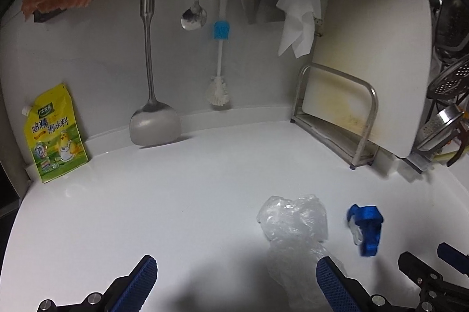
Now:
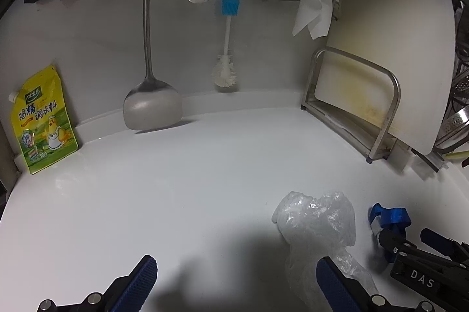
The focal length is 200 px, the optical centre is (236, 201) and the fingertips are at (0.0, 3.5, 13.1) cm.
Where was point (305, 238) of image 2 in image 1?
[282, 233]
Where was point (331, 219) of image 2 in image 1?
[302, 216]
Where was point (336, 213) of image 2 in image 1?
[307, 211]
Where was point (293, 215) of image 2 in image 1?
[272, 215]
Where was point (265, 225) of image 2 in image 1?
[251, 225]
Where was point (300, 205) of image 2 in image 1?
[278, 206]
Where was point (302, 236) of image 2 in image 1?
[279, 231]
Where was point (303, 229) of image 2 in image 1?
[279, 226]
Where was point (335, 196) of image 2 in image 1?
[309, 198]
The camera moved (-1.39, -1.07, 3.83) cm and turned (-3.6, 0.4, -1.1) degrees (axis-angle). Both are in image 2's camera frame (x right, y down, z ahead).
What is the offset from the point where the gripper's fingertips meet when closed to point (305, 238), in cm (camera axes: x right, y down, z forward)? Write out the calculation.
Same point in image 1: (282, 233)
Lens distortion: too large to triangulate
Estimated depth ≈ 16.3 cm
Right of the camera ≈ 5.9 cm
Down from the camera ≈ 3.2 cm
From the fingertips = (right, down, depth) − fingertips = (5.9, 3.2, 16.3) − (0.0, 3.5, 13.1) = (5.9, -0.3, 3.2) cm
Between the fingers? no
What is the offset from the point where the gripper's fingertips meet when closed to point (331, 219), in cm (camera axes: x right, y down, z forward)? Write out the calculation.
Same point in image 1: (302, 216)
Lens distortion: too large to triangulate
Estimated depth ≈ 15.3 cm
Right of the camera ≈ 7.8 cm
Down from the camera ≈ 1.4 cm
From the fingertips = (right, down, depth) − fingertips = (7.8, 1.4, 15.3) − (0.0, 3.5, 13.1) = (7.8, -2.1, 2.2) cm
Between the fingers? no
